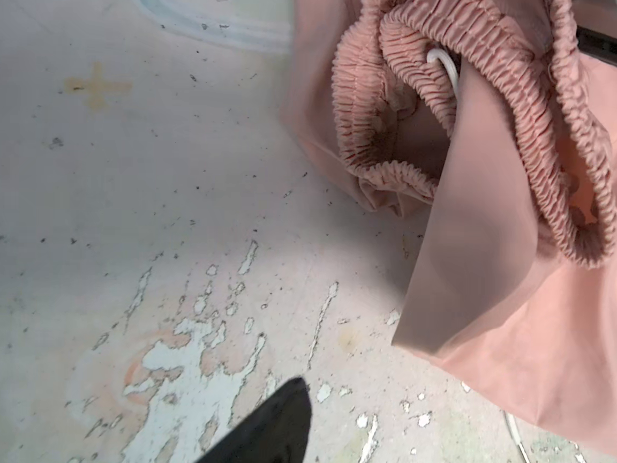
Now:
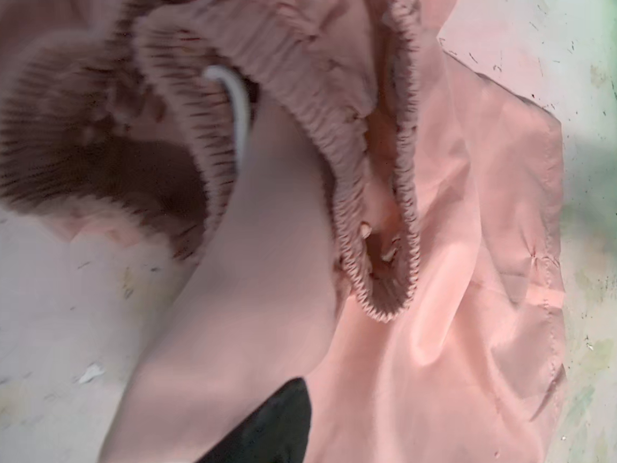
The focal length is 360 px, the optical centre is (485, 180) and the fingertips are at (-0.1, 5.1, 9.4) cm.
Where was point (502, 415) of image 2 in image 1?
out of view
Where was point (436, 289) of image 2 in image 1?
out of view
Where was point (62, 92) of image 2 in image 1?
[360, 85]
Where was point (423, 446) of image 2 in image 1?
out of view
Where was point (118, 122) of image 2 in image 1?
[393, 110]
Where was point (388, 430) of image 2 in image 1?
out of view
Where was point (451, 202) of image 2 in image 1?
out of view
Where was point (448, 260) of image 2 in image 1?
out of view
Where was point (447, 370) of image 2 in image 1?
out of view
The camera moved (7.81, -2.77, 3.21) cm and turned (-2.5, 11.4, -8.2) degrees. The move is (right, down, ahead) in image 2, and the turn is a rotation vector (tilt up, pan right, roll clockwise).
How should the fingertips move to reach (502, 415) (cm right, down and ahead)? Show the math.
In image 1: out of view, so can't triangulate
Depth ~ 26.8 cm
Right of the camera ~ 1.3 cm
Down from the camera ~ 16.3 cm
From the fingertips = (right, down, depth) - fingertips = (1.3, 16.3, 26.8) - (-0.1, 5.1, 9.4) = (1.4, 11.2, 17.4) cm
Would closing now pinch that exact spot? no
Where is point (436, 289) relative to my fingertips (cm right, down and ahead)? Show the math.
In image 1: out of view, so can't triangulate
Depth ~ 22.4 cm
Right of the camera ~ -3.1 cm
Down from the camera ~ 6.3 cm
From the fingertips = (right, down, depth) - fingertips = (-3.1, 6.3, 22.4) - (-0.1, 5.1, 9.4) = (-3.0, 1.2, 13.0) cm
Would closing now pinch that exact spot? no
